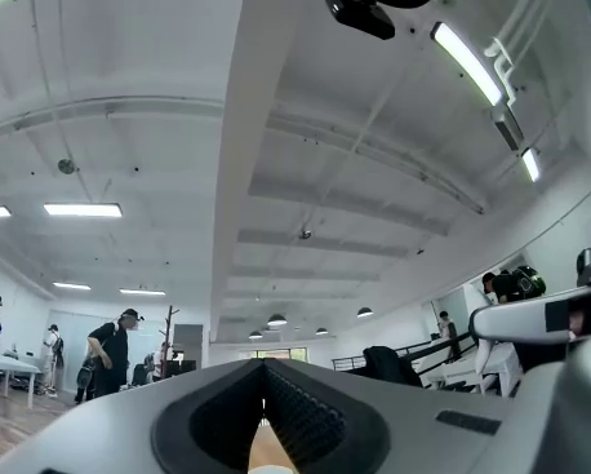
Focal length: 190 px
(1) Roughly how much farther back than point <354, 144> is point <238, 345>?
a) 7.99 m
b) 3.82 m
c) 1.83 m
Solution: b)
(2) the depth at point <103, 222>?
a) 2.86 m
b) 1.83 m
c) 1.17 m
d) 0.75 m
Solution: a)
(3) Please tell me the depth of point <156, 278> as seen from the camera.
a) 9.00 m
b) 4.96 m
Solution: b)
(4) i need the depth for point <441, 212>
a) 2.80 m
b) 4.48 m
Solution: b)
(5) Which lies at a shorter distance from the camera: point <314, 193> or point <391, 291>?
a) point <391, 291>
b) point <314, 193>
Solution: b)
